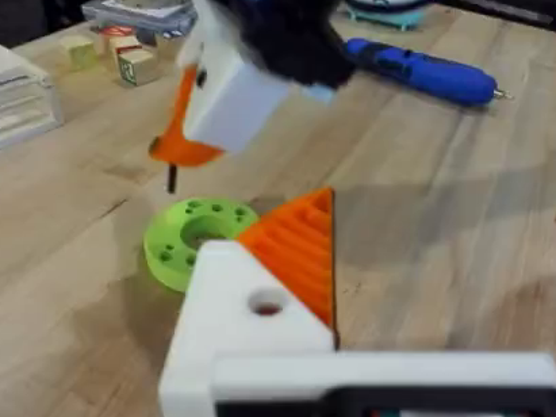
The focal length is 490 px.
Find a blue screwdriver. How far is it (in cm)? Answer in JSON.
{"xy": [449, 80], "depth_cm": 59.6}
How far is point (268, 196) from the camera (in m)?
0.438
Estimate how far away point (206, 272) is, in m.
0.140
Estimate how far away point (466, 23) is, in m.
0.859
